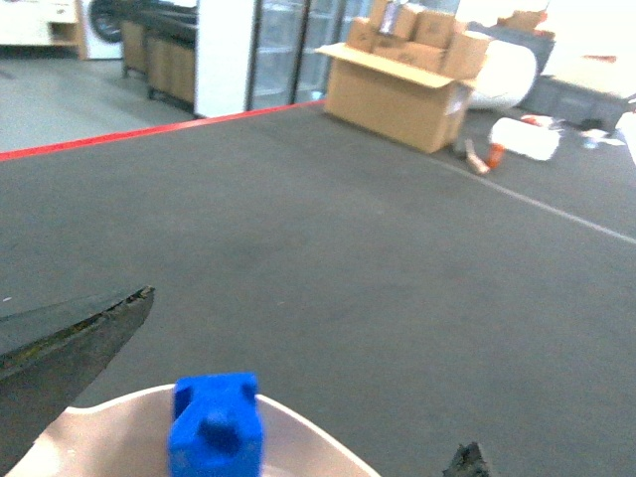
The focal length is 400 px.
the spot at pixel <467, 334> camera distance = 60.0 cm
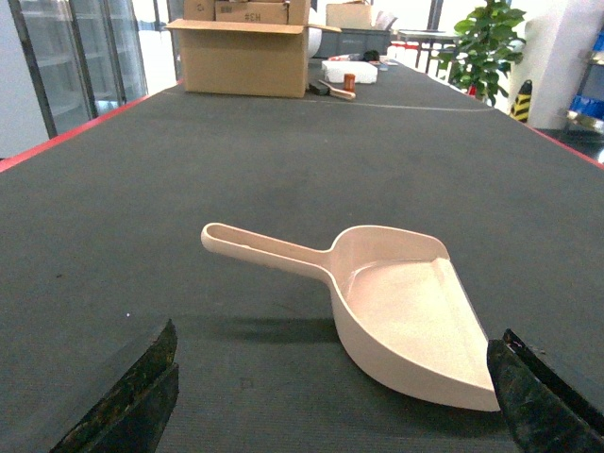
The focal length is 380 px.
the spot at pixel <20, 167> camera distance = 67.1 cm
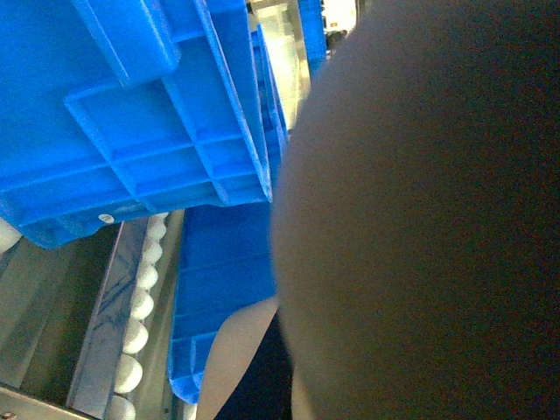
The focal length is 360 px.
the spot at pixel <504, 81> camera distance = 4.7 cm
